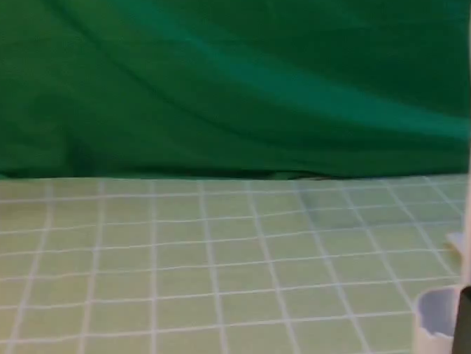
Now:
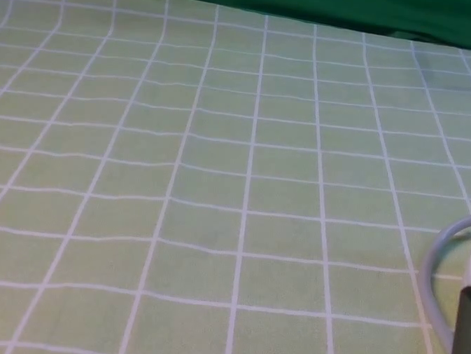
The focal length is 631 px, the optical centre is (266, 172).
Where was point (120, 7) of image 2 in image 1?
[2, 196]
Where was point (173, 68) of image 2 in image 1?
[64, 256]
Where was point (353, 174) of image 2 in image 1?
[257, 347]
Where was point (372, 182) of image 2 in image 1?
[277, 352]
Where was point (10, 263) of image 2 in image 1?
out of view
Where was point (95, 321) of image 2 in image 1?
out of view
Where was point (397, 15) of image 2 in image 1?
[276, 158]
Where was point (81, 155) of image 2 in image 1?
out of view
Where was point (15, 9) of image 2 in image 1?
out of view
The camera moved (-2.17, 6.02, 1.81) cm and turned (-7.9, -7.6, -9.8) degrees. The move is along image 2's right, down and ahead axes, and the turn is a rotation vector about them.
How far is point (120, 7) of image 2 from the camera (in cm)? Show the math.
Same point in image 1: (2, 196)
Lens distortion: small
Corrected for the turn = (2, 196) rotated by (7.9, 7.6, 9.8) degrees = (101, 73)
Shift in y = 73 - 7 = 66 px
Pixels from centre = 73 - 172 = -99 px
Depth = (focal length · move down - pixels from centre · move ahead) / shift = (631 · 6.02 - (-99) · 1.81) / 66 = (3798.62 - (-179.19)) / 66 = 3977.81 / 66 = 60.3 cm
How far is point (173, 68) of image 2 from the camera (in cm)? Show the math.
Same point in image 1: (64, 256)
Lens distortion: small
Corrected for the turn = (64, 256) rotated by (7.9, 7.6, 9.8) degrees = (150, 140)
Shift in y = 140 - 68 = 72 px
Pixels from centre = 140 - 172 = -32 px
Depth = (focal length · move down - pixels from centre · move ahead) / shift = (631 · 6.02 - (-32) · 1.81) / 72 = (3798.62 - (-57.92)) / 72 = 3856.54 / 72 = 53.6 cm
